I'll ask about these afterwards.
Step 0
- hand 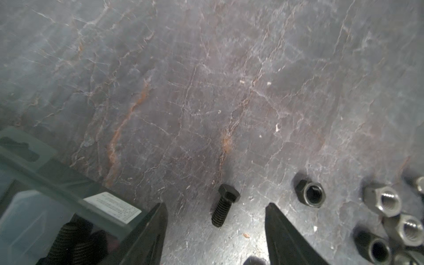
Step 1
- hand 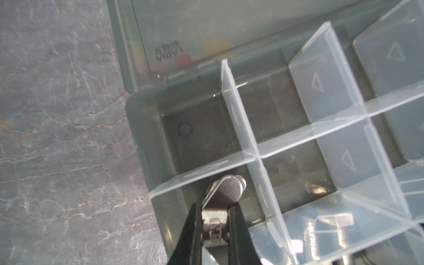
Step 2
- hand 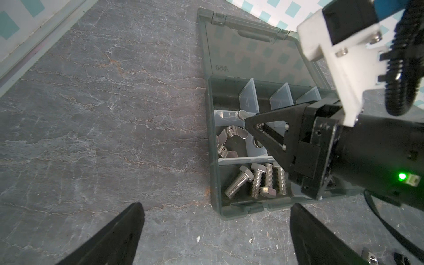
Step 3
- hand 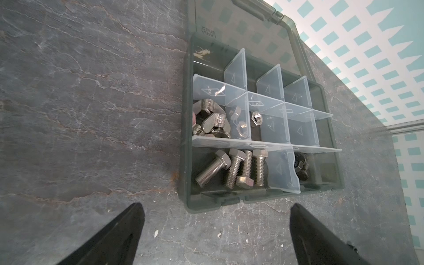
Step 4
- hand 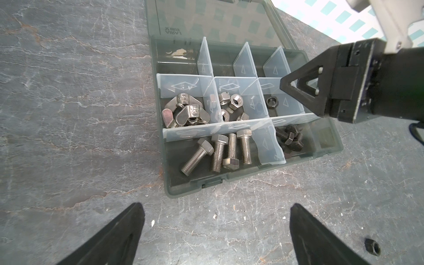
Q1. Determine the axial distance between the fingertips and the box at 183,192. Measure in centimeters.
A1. 5.4 cm

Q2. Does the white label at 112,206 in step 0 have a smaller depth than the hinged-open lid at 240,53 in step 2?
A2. yes

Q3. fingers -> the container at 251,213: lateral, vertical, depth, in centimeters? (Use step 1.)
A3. 3.6 cm to the right, then 4.2 cm down, then 2.9 cm forward

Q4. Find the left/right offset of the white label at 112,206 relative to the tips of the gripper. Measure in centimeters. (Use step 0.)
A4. 7.4 cm to the left

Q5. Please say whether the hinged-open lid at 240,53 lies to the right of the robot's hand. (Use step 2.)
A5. yes

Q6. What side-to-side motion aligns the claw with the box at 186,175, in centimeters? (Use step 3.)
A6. 2.7 cm to the left

